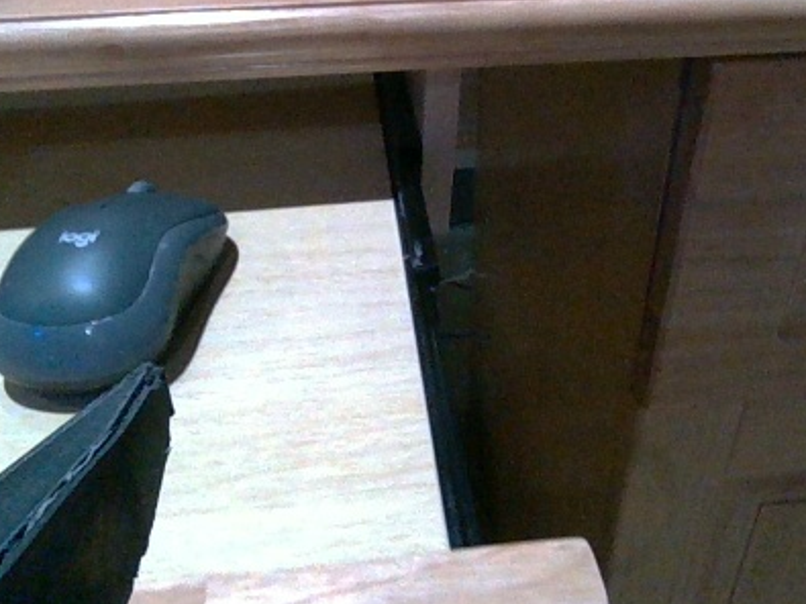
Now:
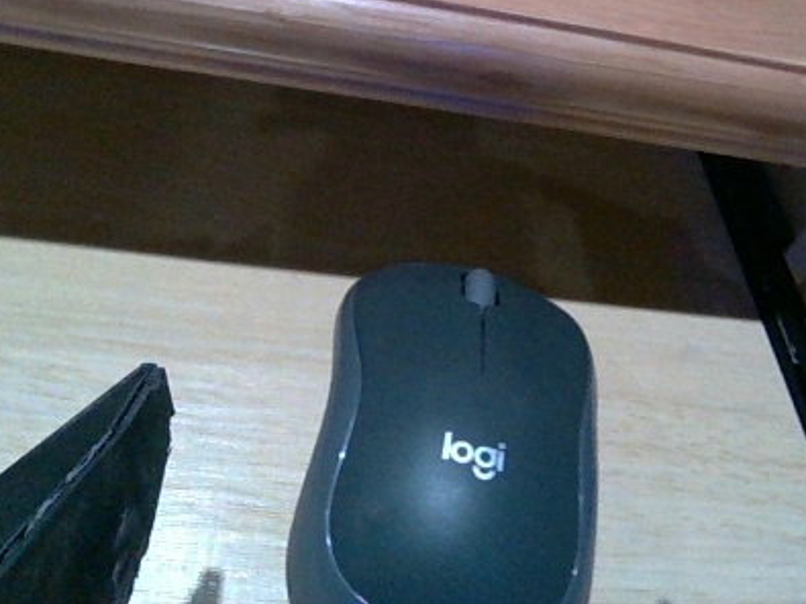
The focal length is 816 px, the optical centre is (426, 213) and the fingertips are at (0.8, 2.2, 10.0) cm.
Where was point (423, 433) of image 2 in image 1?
[54, 236]
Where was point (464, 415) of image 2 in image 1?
[80, 224]
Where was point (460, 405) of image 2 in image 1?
[80, 221]
